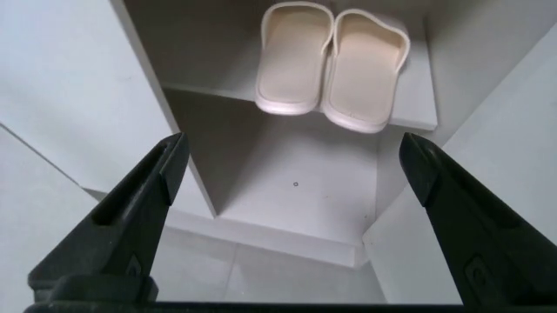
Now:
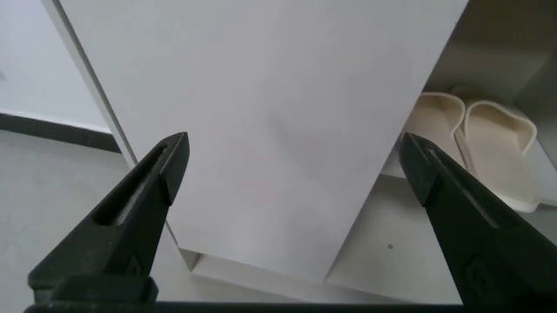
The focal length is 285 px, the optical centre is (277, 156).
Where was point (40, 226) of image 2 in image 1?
out of view
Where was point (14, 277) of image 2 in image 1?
out of view
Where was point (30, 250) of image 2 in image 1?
out of view
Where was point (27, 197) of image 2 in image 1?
out of view
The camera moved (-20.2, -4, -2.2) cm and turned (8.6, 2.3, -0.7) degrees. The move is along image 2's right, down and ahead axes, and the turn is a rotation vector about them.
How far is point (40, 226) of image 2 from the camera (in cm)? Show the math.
Match in image 1: out of view, so can't triangulate
Estimated depth ≈ 73.3 cm
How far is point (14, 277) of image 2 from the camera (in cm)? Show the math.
Match in image 1: out of view, so can't triangulate
Estimated depth ≈ 65.1 cm
